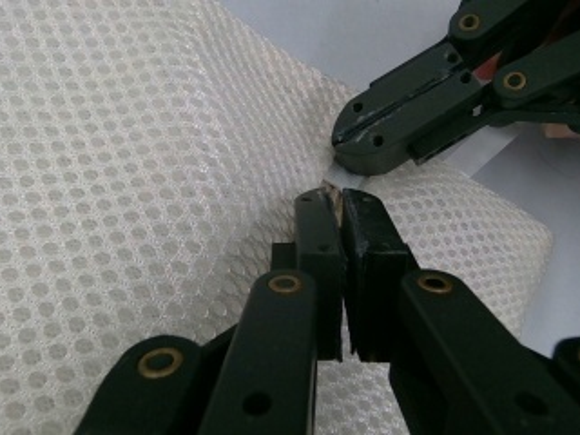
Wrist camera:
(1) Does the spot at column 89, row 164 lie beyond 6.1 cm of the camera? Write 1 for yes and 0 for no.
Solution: 1
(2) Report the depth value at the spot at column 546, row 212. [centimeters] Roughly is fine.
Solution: 16 cm
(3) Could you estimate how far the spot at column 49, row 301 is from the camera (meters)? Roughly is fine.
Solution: 0.09 m
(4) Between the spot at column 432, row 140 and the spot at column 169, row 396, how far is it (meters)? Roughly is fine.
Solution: 0.10 m
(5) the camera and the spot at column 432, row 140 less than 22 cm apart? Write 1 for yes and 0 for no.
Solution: 1
